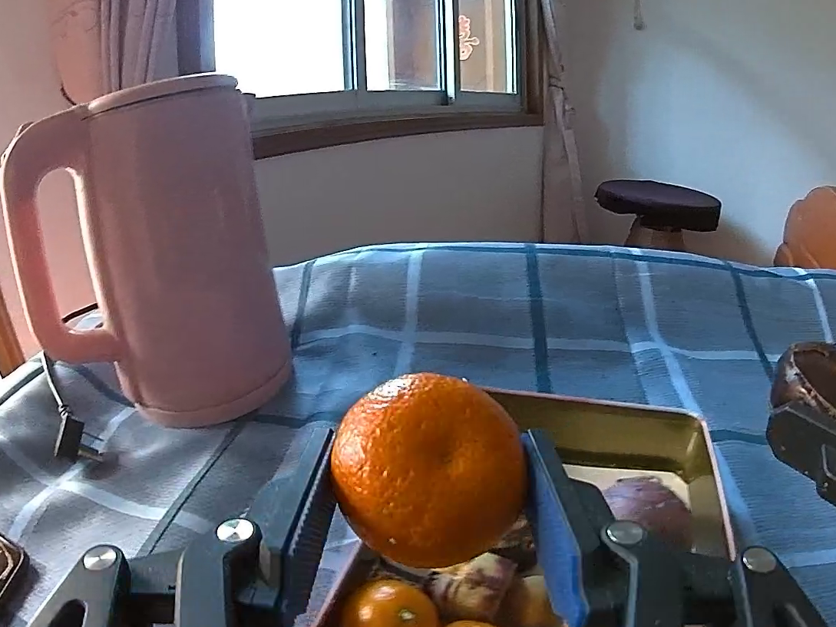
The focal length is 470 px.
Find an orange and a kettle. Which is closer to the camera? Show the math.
Orange: at (427, 456), depth ≈ 9.5 cm
Kettle: at (158, 158), depth ≈ 23.3 cm
Comparison: 9.5 < 23.3
Answer: orange
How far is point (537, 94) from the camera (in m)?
2.19
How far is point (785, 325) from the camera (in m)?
0.35
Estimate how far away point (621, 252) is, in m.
0.41
